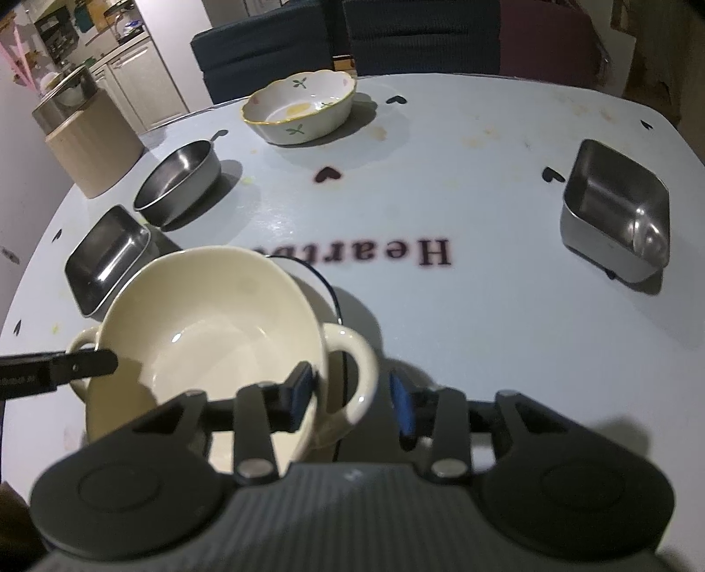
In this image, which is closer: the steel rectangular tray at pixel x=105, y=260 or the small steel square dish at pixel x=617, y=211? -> Going with the small steel square dish.
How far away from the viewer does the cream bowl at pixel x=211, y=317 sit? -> Roughly 0.195 m.
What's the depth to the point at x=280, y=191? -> 0.297 m.
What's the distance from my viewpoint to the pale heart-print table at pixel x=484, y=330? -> 0.199 m.
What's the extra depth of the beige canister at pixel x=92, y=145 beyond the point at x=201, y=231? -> The beige canister at pixel x=92, y=145 is farther by 0.057 m.
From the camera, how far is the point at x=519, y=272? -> Looks like 0.214 m.
